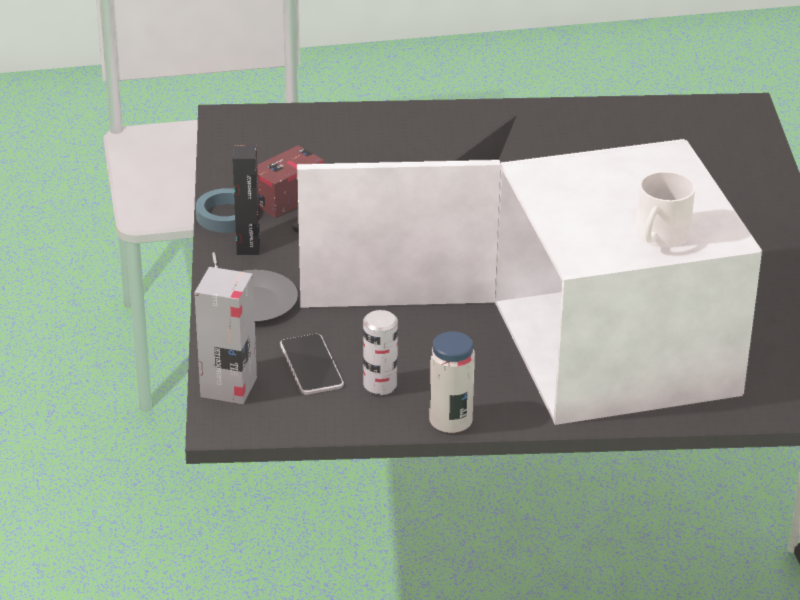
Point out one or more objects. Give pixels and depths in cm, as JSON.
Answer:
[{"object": "jar", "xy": [452, 382], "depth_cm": 329.9}, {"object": "phone", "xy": [311, 364], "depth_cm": 348.9}]

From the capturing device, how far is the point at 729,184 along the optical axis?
394.8 cm

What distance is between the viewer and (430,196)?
3510 millimetres

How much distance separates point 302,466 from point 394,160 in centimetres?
80.3

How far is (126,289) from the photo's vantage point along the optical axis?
4899 mm

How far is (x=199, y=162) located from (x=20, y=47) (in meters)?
1.92

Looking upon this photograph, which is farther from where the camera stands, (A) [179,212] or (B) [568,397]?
(A) [179,212]

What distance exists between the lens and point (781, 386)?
3.47 m

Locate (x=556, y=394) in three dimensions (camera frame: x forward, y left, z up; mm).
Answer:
(3350, -240, -145)

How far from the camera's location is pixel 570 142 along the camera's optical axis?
4061 millimetres

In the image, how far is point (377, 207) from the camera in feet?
11.54

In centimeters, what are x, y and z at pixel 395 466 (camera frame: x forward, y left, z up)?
(448.7, 0.9, -34.2)

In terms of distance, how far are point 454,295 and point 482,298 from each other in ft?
0.16

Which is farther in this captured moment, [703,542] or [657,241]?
[703,542]

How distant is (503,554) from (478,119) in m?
0.85

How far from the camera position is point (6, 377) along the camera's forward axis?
4.72 m

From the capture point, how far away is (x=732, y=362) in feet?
11.15
